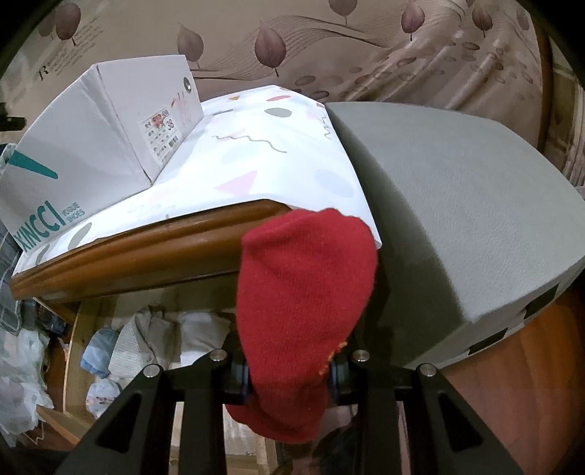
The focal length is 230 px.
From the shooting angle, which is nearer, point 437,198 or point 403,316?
point 437,198

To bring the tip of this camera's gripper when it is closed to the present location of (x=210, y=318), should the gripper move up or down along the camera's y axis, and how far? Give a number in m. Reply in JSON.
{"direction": "down", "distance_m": 0.049}

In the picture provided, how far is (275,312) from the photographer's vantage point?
0.075m

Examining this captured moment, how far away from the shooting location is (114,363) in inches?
9.62

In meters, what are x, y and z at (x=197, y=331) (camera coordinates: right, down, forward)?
(-0.112, 0.098, 0.253)

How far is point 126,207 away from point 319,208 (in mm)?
135

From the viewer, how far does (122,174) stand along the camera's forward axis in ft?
0.415

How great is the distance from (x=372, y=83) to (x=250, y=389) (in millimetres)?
455

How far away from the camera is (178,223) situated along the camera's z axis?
0.359ft

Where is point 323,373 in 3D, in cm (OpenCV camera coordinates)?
(1.3, 4.6, 7.6)

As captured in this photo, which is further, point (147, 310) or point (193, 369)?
point (147, 310)

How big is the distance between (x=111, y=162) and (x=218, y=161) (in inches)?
3.34

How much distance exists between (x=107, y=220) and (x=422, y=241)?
0.707ft

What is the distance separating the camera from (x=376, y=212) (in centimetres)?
18.1

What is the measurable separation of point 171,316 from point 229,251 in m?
0.276

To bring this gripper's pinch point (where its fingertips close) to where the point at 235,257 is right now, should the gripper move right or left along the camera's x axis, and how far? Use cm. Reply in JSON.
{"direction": "left", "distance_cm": 3.0}

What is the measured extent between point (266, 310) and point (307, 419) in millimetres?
57

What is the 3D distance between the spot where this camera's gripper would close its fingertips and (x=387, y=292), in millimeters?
107

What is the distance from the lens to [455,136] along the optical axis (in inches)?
8.15

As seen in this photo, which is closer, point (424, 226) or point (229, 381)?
point (229, 381)

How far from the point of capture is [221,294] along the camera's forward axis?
1.093ft

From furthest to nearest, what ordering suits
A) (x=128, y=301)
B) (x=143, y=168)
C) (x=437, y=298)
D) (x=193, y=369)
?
1. (x=128, y=301)
2. (x=143, y=168)
3. (x=437, y=298)
4. (x=193, y=369)

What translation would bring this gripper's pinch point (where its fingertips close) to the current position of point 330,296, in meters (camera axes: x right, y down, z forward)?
(0.013, -0.022, -0.055)

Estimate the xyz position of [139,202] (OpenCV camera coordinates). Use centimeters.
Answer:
(-10.5, -3.5, 13.0)

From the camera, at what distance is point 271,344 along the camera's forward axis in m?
0.075

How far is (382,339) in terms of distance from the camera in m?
0.212

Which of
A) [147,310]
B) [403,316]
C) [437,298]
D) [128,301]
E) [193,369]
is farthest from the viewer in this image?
[128,301]
